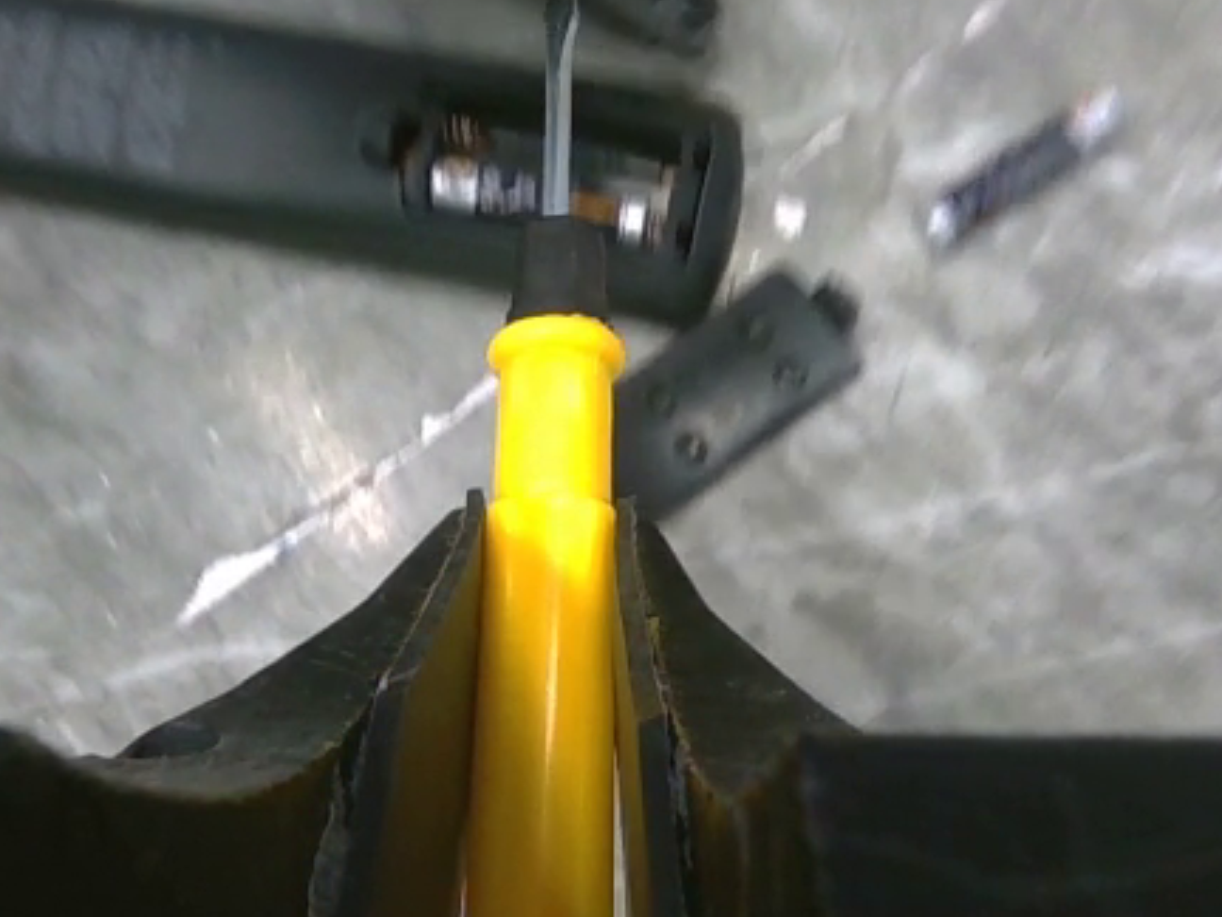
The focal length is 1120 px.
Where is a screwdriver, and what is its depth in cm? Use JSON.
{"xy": [541, 796], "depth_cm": 4.0}
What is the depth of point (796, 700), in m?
0.08
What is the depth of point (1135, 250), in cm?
22.0
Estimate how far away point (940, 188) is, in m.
0.22
